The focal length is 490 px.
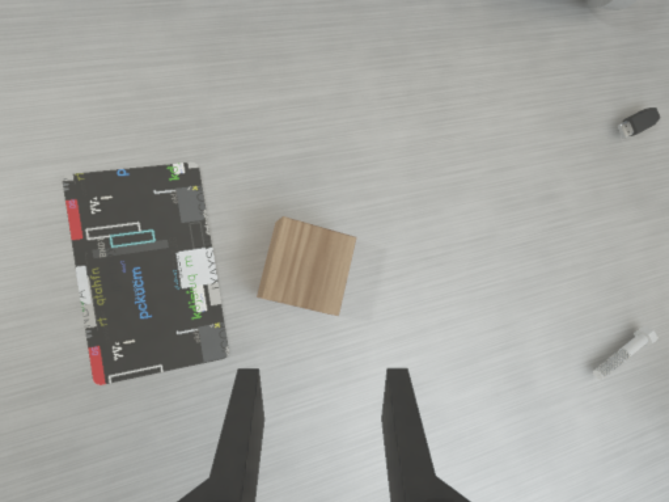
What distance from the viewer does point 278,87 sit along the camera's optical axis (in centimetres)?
22.6

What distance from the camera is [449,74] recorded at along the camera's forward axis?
0.252 metres

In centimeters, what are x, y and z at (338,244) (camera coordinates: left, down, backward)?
(-0.2, -0.3, -20.7)

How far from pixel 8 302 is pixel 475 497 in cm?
22.5

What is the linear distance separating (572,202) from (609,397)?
107 millimetres

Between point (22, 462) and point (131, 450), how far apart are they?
0.127 ft

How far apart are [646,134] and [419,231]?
0.518 ft

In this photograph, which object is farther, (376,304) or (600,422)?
(600,422)

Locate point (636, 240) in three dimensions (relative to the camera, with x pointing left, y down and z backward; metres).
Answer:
(-0.171, -0.006, -0.278)

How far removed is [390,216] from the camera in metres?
0.237

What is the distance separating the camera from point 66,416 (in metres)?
0.192

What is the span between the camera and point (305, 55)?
23.1 cm

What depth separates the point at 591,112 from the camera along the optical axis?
276 millimetres

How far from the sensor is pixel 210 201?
0.701ft

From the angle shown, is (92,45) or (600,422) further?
(600,422)

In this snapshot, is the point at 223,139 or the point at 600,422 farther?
the point at 600,422

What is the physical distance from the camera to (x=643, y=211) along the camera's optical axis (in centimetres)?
28.1
